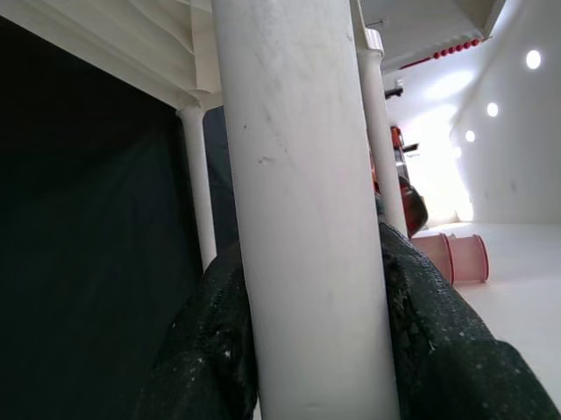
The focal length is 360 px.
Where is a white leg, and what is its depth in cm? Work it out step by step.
Position in the image: (310, 240)
Opposite edges: (238, 217), (373, 201)
Apparent size = sqrt((373 - 238)^2 + (217 - 201)^2) = 136 px
True size: about 2.6 cm
Depth = focal length * true size / apparent size = 360 * 2.6 / 136 = 6.9 cm
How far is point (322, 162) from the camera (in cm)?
6.3
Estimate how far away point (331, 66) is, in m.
0.07
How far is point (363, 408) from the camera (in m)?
0.06
